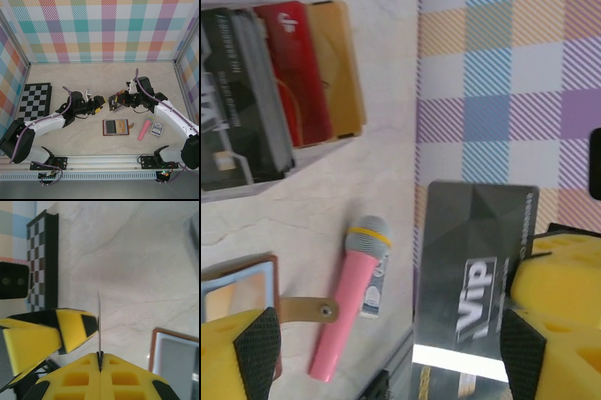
At what distance from the camera does point column 253, row 171 appear? Answer in centimetres. 19.6 centimeters.
What depth does the camera see point column 210, row 89 at? Answer in centimetres. 17.5 centimeters.
Is point column 213, row 51 nearer to the camera than point column 408, row 304, or the other way round? Point column 213, row 51.
Point column 231, row 113: less than 42 centimeters from camera? Answer yes or no. Yes.
please estimate depth for point column 296, row 13
Answer in centimetres. 20.1 centimeters.
